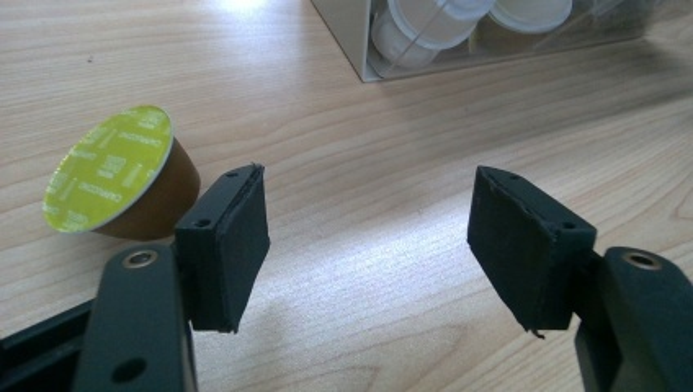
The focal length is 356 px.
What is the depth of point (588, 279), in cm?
7.2
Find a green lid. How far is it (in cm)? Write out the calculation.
Position in the image: (115, 175)
Opposite edges: (52, 227), (165, 113)
Apparent span = √((165 - 52)² + (227 - 113)²) = 161 px
Actual span ≈ 5.2 cm
Depth = focal length · actual span / apparent span = 356 · 5.2 / 161 = 11.5 cm
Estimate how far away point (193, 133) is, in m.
0.180
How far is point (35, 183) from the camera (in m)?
0.154
